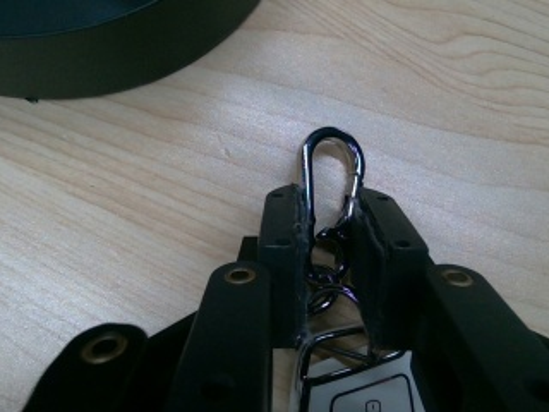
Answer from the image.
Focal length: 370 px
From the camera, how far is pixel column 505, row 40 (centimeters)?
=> 12.9 cm.
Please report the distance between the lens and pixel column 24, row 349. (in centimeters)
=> 10.2 cm.
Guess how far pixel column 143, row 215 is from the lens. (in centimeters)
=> 11.1 cm.
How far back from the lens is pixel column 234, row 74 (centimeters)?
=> 12.0 cm.
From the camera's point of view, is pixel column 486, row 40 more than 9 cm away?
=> Yes.
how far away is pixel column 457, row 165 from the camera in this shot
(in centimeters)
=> 11.9 cm.
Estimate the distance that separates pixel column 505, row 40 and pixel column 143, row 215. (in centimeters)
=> 13.7 cm.
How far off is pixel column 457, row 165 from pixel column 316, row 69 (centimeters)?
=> 5.6 cm.
